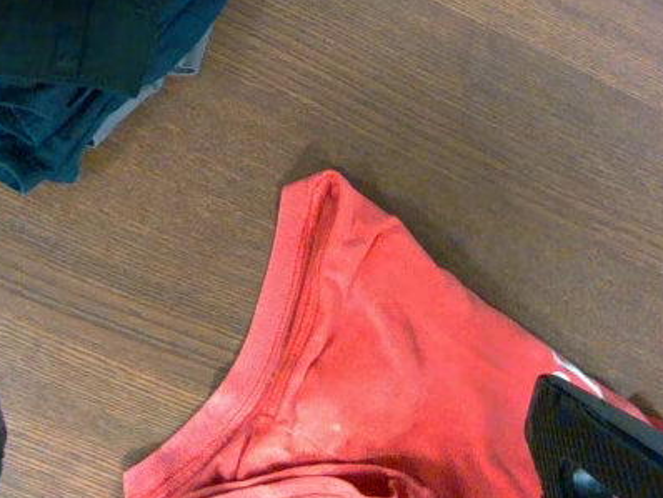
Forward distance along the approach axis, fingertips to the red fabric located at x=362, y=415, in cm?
15.1 centimetres
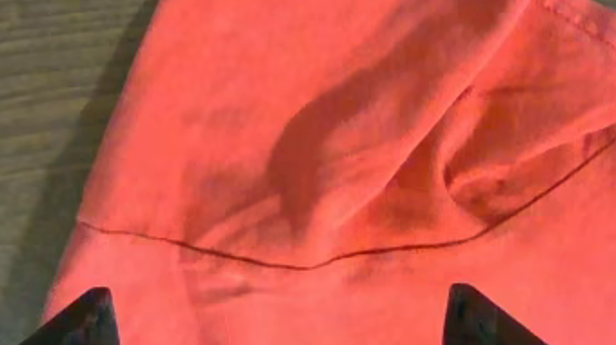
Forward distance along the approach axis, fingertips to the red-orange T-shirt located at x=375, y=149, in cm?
11.8 centimetres
